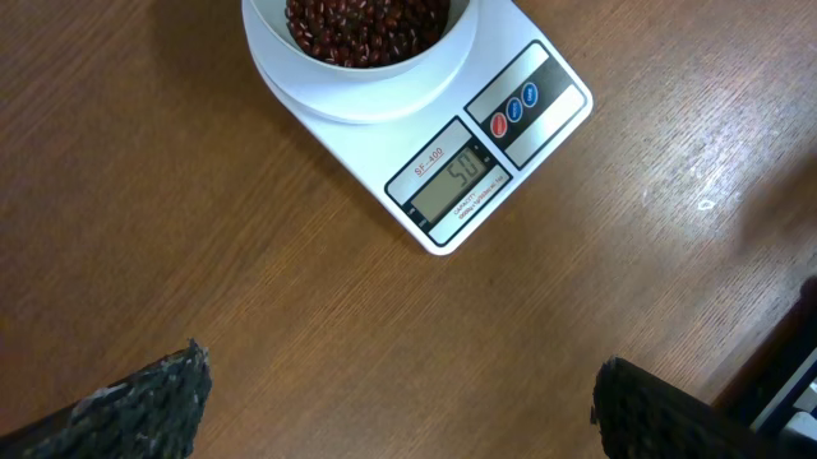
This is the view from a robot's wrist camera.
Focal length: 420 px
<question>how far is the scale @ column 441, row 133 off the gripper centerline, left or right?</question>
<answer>Approximately 2.1 centimetres to the right.</answer>
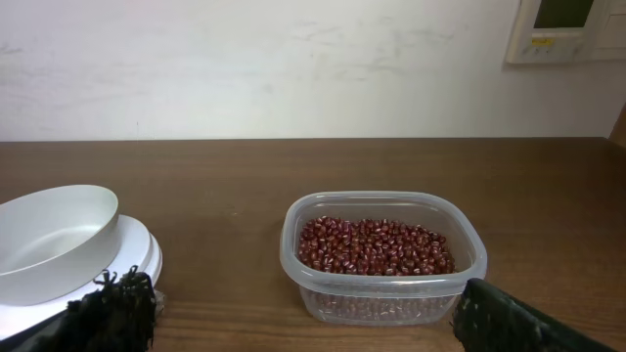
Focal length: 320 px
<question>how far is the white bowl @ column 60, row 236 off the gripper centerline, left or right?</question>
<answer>Approximately 25.3 centimetres to the left.</answer>
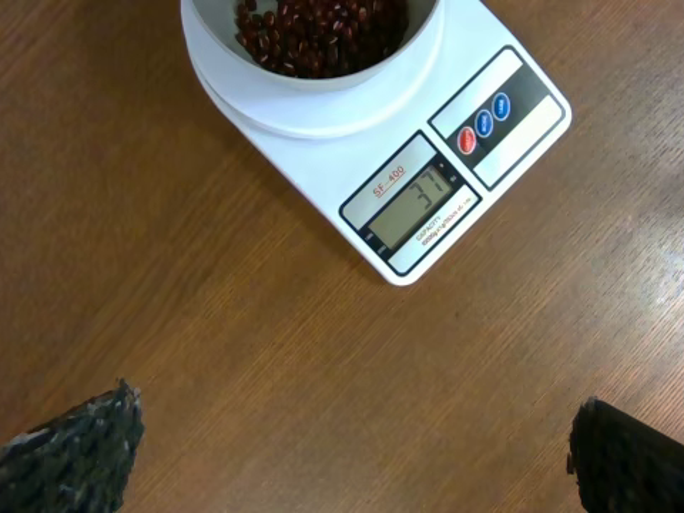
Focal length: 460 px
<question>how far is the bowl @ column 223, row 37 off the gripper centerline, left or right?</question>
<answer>Approximately 6.7 centimetres to the left.</answer>
